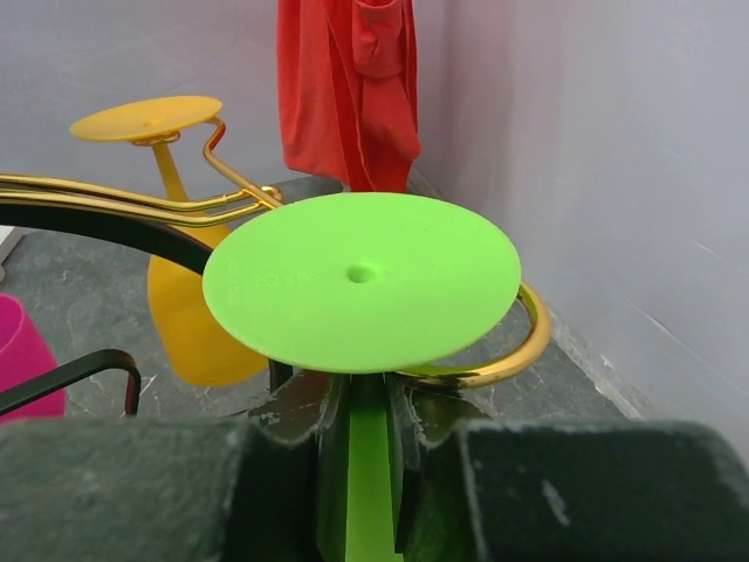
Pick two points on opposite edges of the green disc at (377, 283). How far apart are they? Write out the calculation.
True size ≈ 6.8 cm
Edges: (204, 283), (519, 283)
Size in pixels = 519 − 204 = 315 px
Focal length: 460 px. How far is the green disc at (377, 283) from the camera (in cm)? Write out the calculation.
Depth = focal length × true size / size in pixels = 460 × 6.8 / 315 = 9.9 cm
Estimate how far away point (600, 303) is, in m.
0.38
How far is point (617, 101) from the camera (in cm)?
31.6
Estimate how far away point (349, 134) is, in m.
0.45
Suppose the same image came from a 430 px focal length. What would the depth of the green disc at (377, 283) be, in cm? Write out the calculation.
Depth = focal length × true size / size in pixels = 430 × 6.8 / 315 = 9.3 cm
